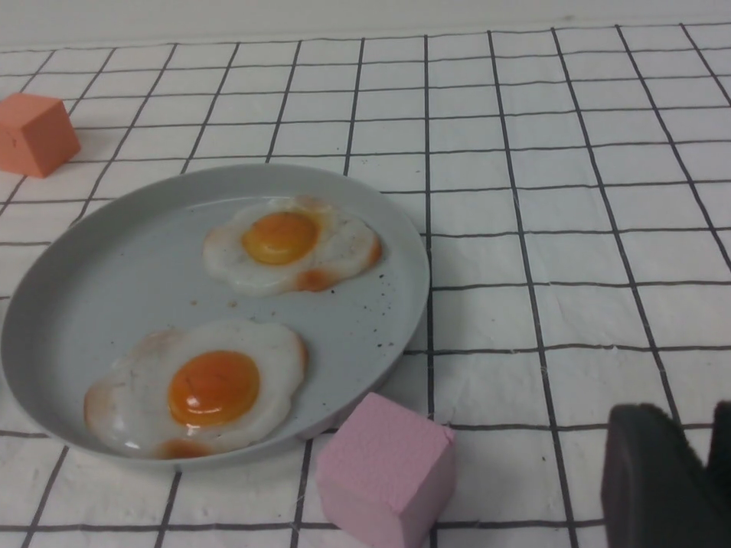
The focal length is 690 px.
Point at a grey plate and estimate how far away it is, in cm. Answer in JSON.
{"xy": [109, 269], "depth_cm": 35.0}
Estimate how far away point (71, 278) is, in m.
0.34
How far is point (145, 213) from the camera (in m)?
0.37
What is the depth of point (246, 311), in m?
0.32
